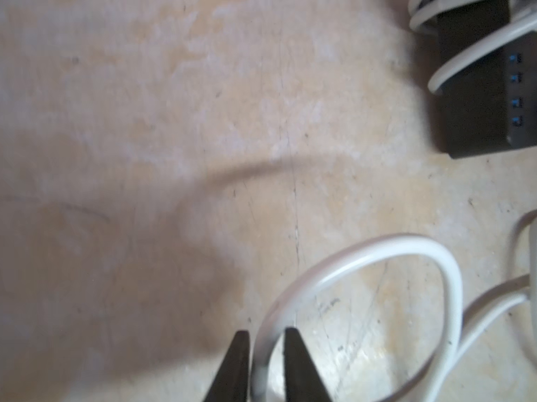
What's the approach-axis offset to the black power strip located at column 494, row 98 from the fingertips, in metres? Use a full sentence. The gripper's remaining advance to be level with the black power strip located at column 494, row 98 is 0.086 metres.
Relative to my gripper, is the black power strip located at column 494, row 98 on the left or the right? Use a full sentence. In the photo, the black power strip located at column 494, row 98 is found to the right of the gripper.
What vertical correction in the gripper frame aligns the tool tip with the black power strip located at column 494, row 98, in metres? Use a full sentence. In the gripper's frame, the vertical correction needed to align with the black power strip located at column 494, row 98 is 0.079 metres up.
